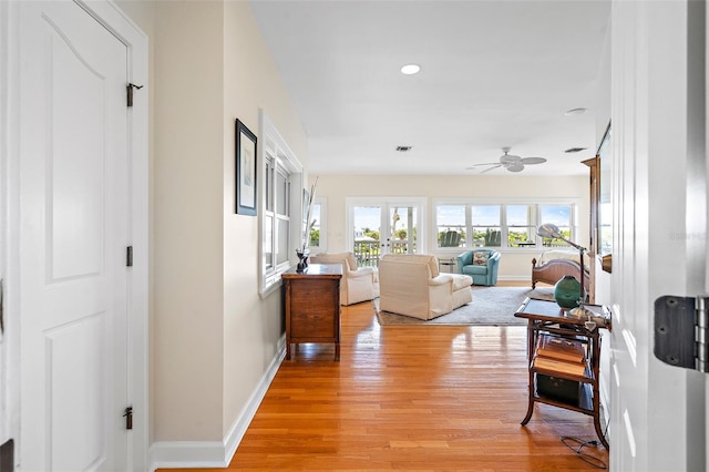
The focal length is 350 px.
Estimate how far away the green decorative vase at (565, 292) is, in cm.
211.9
